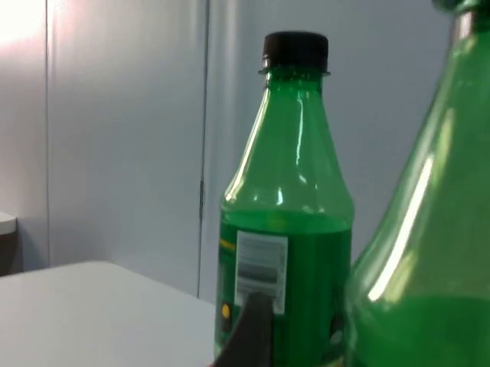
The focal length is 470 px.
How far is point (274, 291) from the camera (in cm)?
19.5
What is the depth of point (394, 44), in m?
0.363
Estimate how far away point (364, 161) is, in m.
0.386
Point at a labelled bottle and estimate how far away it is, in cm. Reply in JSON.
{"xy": [283, 230], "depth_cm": 19.5}
